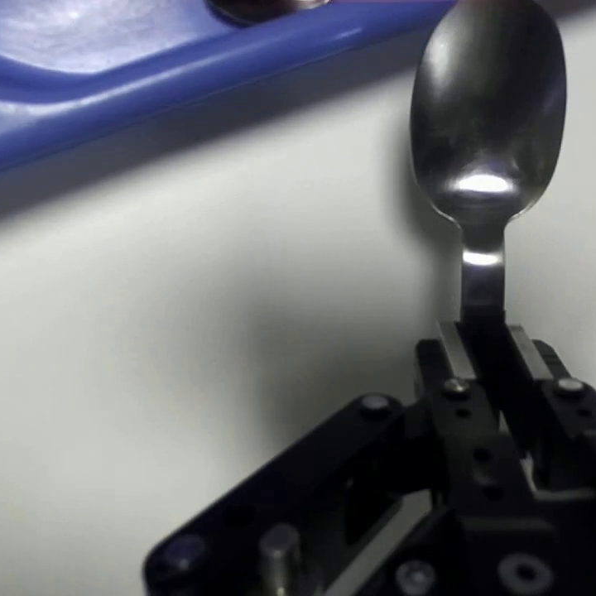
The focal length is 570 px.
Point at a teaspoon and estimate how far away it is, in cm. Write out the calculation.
Pixel: (488, 117)
Edges: (412, 159), (557, 159)
Apparent size = 557 - 412 = 145 px
Real size ≈ 4.1 cm
Distance from the camera = focal length × real size / apparent size = 570 × 4.1 / 145 = 16.1 cm
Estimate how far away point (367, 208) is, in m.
0.202
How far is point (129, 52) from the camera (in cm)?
16.8
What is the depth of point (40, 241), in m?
0.173
